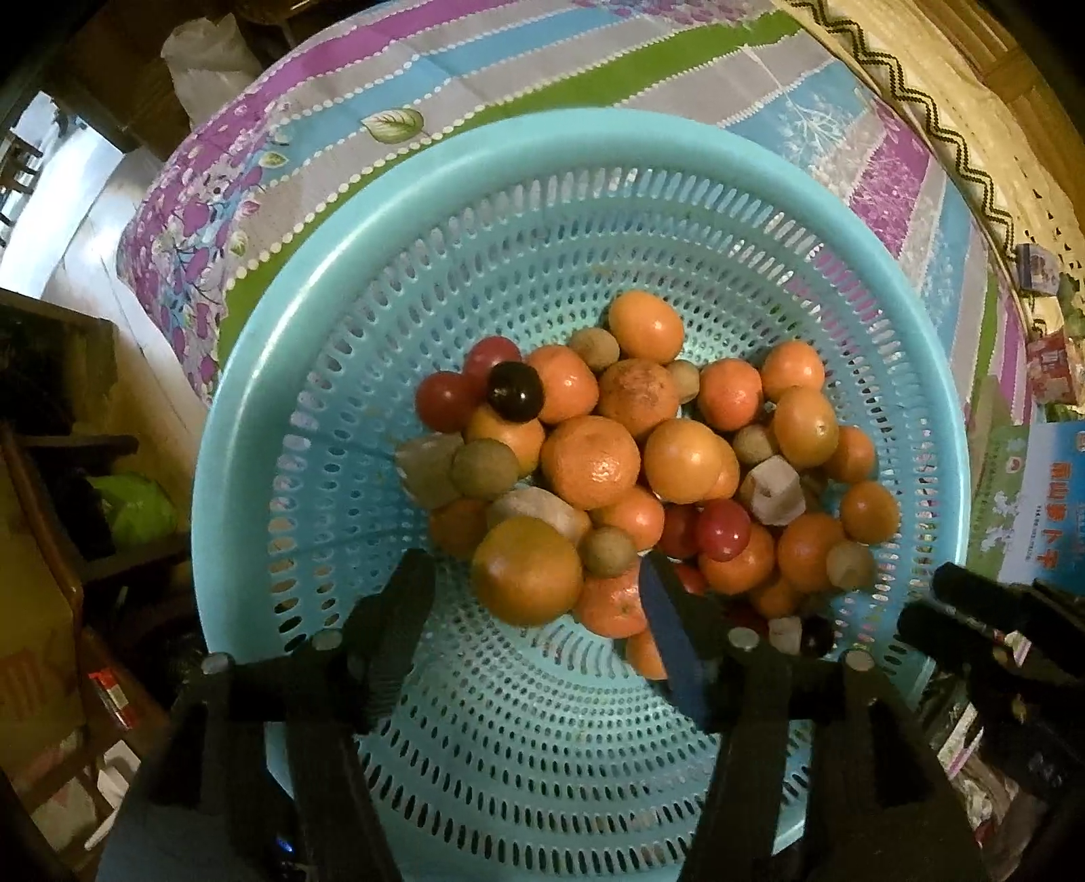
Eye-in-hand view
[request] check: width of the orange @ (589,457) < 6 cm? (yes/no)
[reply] yes
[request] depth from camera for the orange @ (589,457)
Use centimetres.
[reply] 17.3 cm
